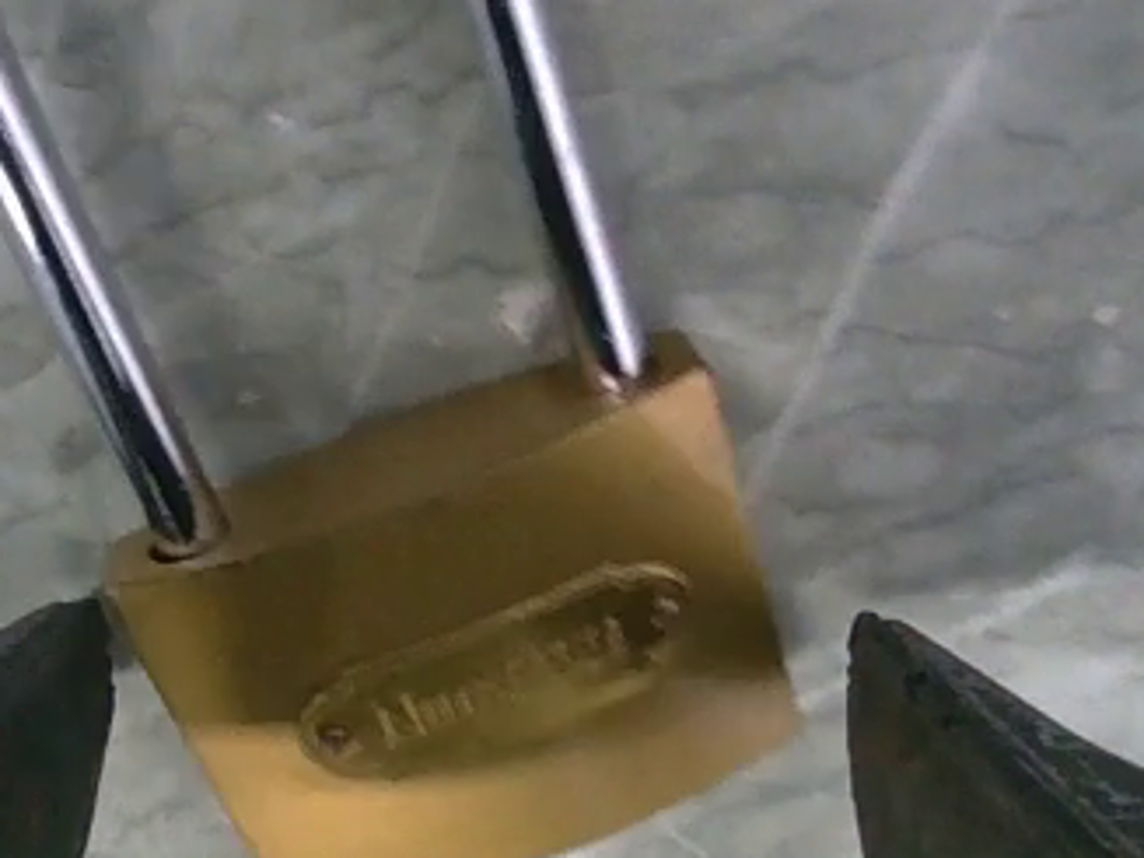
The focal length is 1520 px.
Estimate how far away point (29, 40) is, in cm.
12.3
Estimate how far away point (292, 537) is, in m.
0.134
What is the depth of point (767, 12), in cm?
12.8
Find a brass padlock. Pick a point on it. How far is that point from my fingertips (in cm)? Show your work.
Where the fingertips would meet: pixel (472, 643), depth ~ 14.9 cm
Brass padlock: pixel (449, 628), depth ~ 13.8 cm
Forward = object depth - fingertip depth = 13.8 - 14.9 = -1.1 cm
Right of the fingertips ~ -0.2 cm
Down from the fingertips ~ -0.3 cm
Distance = sqrt(forward**2 + right**2 + down**2) = sqrt((-1.1)**2 + (-0.2)**2 + (-0.3)**2) = 1.2 cm
